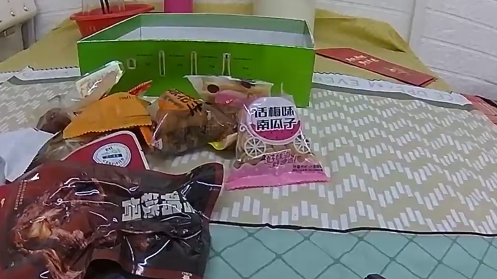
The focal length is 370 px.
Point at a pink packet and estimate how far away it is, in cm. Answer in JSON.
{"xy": [275, 153], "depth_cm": 27.1}
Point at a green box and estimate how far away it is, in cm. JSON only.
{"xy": [159, 48], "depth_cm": 37.2}
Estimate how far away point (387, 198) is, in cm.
26.6
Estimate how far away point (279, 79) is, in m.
0.380
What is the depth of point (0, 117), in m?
0.364
